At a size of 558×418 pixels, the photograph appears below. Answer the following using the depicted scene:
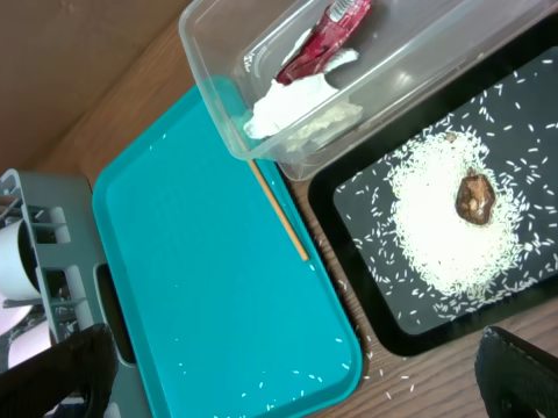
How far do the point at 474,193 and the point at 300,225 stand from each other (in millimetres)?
173

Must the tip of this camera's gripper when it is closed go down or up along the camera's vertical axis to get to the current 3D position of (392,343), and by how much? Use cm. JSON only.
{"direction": "down", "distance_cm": 9.2}

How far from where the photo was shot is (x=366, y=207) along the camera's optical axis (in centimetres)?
37.9

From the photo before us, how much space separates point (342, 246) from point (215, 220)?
0.173m

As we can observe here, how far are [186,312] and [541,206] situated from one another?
1.332 ft

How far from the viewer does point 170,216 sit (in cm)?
51.7

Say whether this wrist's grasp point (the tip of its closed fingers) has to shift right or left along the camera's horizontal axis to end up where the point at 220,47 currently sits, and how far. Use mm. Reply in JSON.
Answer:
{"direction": "left", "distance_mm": 70}

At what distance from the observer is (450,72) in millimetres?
341

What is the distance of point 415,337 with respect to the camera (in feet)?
1.131

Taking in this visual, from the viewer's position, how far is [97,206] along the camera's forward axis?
1.908ft

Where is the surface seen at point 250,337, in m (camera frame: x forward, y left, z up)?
(0.436, 0.032, -0.148)

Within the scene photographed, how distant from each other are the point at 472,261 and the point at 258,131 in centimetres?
23.4

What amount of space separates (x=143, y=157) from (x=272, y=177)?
22.6 cm

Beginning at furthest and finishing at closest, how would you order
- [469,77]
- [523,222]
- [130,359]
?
[130,359] > [469,77] > [523,222]

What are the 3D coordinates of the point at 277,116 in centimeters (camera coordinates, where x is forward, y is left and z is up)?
(38.3, 0.1, 9.4)

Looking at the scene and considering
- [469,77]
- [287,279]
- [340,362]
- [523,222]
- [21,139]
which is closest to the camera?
[523,222]

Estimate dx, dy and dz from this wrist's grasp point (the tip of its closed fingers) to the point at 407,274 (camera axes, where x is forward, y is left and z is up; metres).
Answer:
(0.257, -0.118, -0.028)

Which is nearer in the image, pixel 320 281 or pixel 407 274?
pixel 407 274

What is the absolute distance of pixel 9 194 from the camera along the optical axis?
1.859ft

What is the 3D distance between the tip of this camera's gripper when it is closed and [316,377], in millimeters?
330

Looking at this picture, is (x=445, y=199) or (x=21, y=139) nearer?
(x=445, y=199)

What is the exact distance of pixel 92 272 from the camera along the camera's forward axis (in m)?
0.538

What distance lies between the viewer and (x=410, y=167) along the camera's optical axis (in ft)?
1.178

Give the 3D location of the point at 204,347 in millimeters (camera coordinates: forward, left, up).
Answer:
(469, 92, -171)

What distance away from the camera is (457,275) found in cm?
32.9

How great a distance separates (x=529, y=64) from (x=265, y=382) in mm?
409

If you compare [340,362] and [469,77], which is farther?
[340,362]
